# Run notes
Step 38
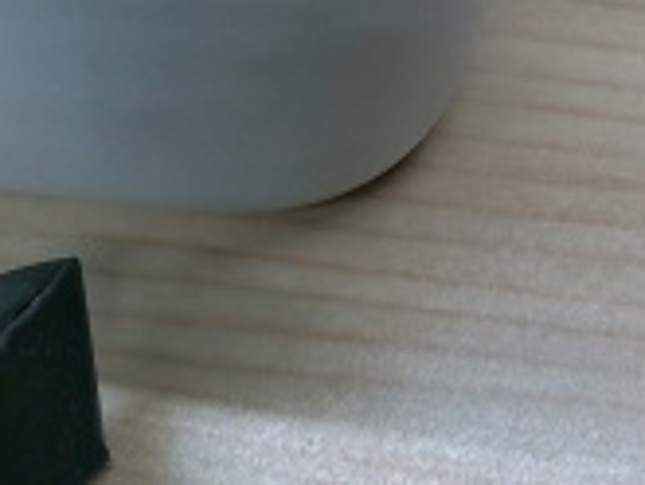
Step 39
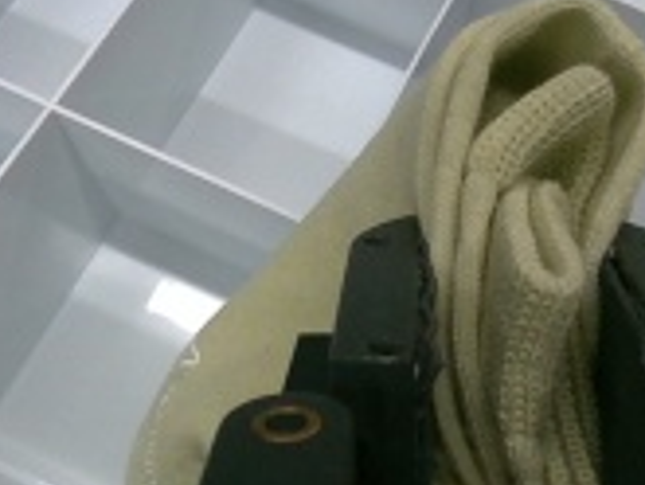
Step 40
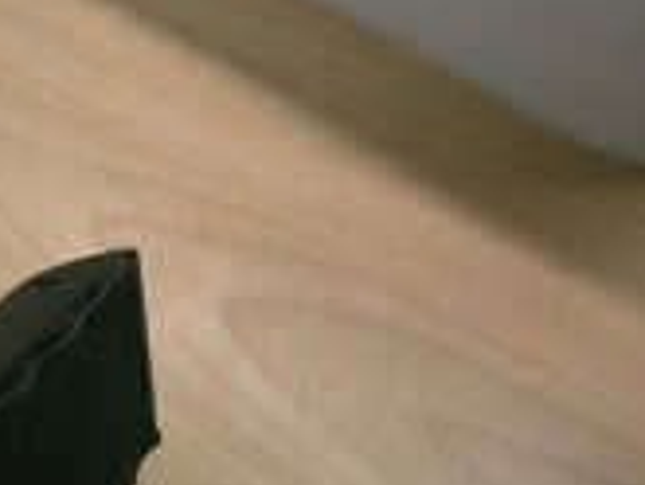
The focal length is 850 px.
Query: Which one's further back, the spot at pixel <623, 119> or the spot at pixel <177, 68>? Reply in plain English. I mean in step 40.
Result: The spot at pixel <177, 68> is more distant.
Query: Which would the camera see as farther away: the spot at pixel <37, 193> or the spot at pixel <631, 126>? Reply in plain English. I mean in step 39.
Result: The spot at pixel <37, 193>, it's more distant.
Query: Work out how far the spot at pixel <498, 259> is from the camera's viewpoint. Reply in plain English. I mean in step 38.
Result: Somewhere near 0.104 metres.
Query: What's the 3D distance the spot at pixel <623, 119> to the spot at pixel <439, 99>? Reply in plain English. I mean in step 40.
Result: Around 0.036 metres, point to point.
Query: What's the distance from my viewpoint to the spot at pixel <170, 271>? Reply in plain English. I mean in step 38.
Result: The depth is 0.109 metres.
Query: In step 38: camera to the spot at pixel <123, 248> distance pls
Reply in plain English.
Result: Approximately 0.111 metres.
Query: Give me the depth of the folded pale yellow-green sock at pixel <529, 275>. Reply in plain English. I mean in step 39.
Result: About 0.085 metres.
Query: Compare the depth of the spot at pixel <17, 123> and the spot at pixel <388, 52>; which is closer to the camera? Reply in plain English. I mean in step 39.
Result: The spot at pixel <17, 123> is closest.
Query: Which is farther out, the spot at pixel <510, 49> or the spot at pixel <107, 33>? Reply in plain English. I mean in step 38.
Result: That would be the spot at pixel <510, 49>.
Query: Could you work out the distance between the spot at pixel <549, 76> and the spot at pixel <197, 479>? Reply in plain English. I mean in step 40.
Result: 0.088 metres or so.
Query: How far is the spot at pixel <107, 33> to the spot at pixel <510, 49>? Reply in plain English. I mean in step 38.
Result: Around 0.060 metres, point to point.
